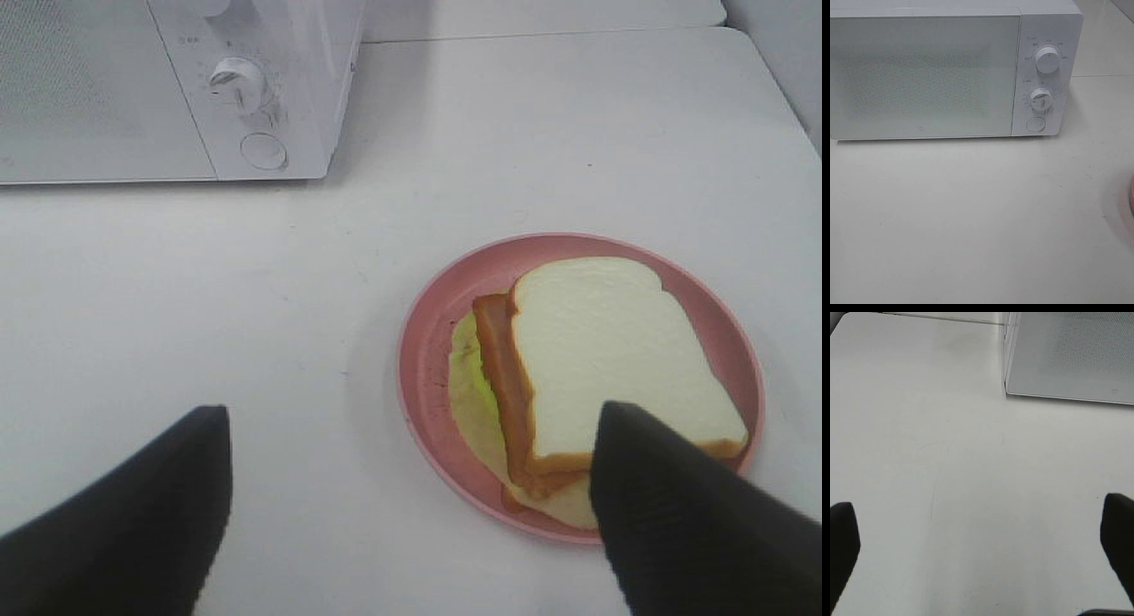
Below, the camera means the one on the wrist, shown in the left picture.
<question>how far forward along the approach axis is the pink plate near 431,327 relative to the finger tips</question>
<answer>28.3 cm</answer>
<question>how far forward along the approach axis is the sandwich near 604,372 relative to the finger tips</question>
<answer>20.2 cm</answer>
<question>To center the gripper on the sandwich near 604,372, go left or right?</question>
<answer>right</answer>
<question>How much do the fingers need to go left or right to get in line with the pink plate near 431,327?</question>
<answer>1.9 cm to the right</answer>
